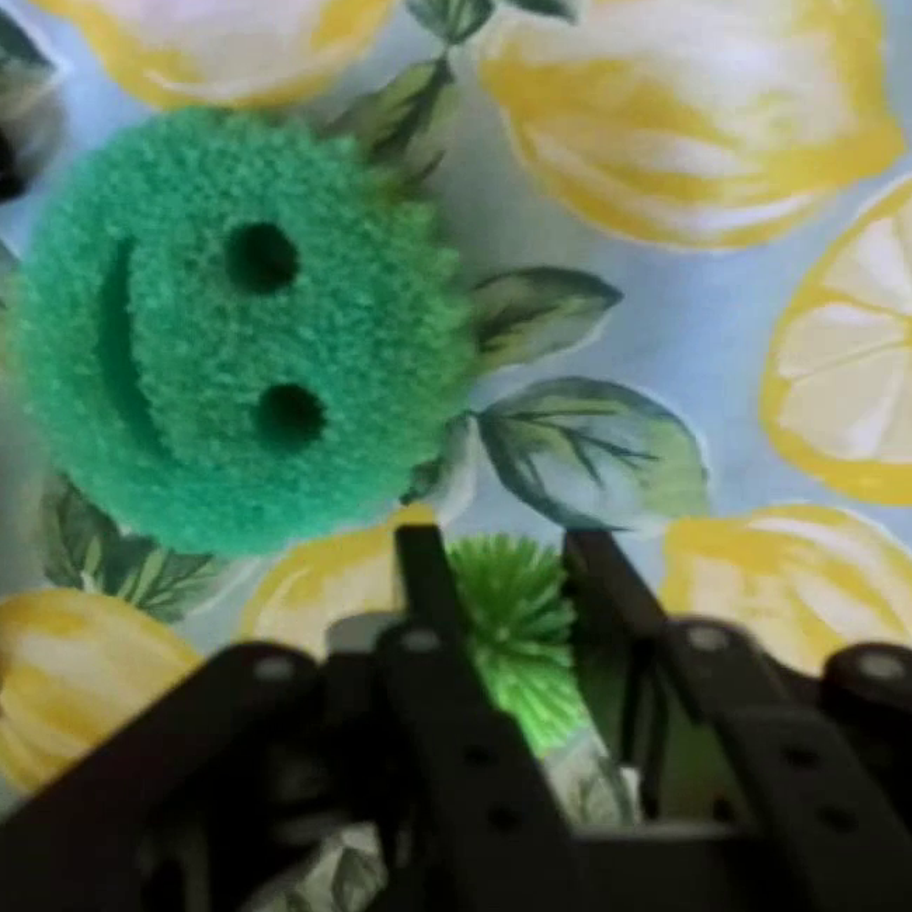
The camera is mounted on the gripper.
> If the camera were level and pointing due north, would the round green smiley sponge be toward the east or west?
west
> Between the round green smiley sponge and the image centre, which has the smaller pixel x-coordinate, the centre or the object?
the object
